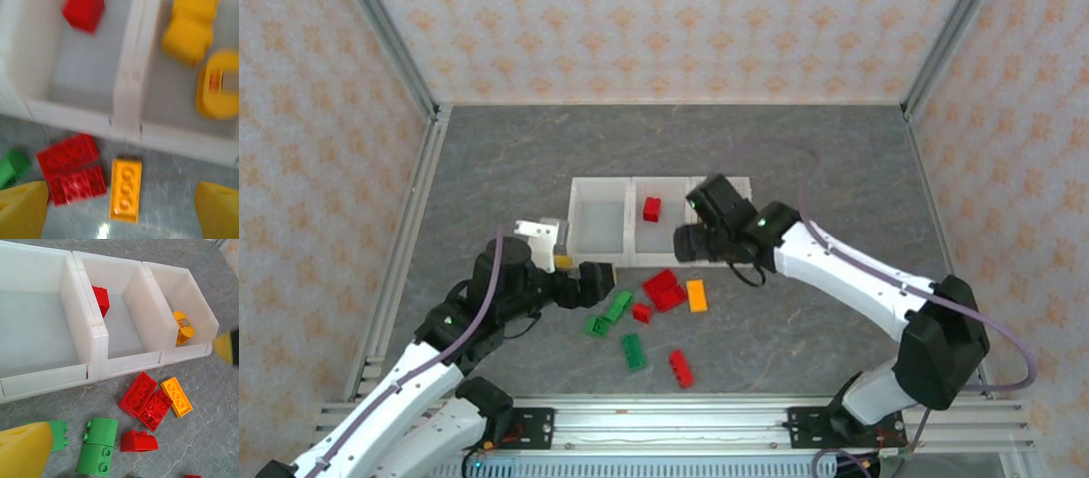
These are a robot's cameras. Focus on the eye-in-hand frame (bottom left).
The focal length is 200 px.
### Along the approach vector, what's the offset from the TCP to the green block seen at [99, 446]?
0.092 m

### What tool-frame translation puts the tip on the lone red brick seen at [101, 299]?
Left: 0.074 m; up: 0.021 m; forward: 0.261 m

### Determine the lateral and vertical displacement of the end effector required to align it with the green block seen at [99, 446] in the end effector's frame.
Left: 0.055 m; down: 0.120 m

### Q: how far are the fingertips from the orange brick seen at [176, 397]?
0.252 m

